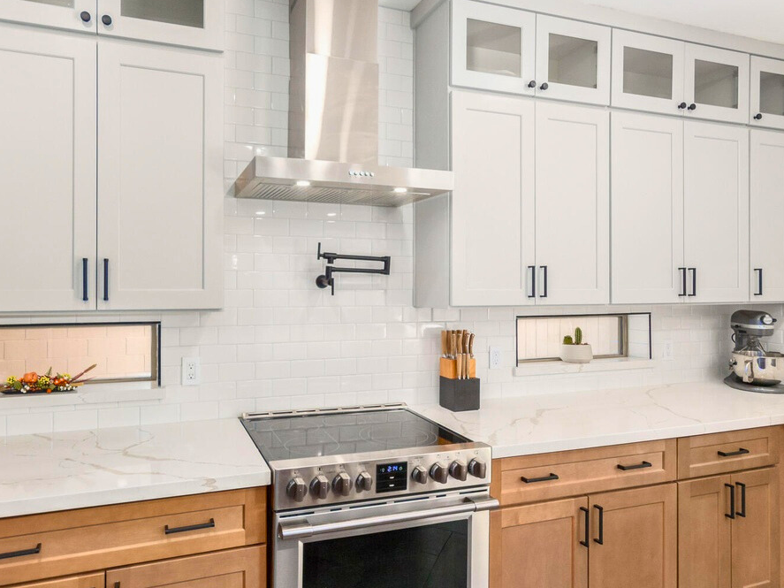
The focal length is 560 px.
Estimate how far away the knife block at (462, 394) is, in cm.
254.9
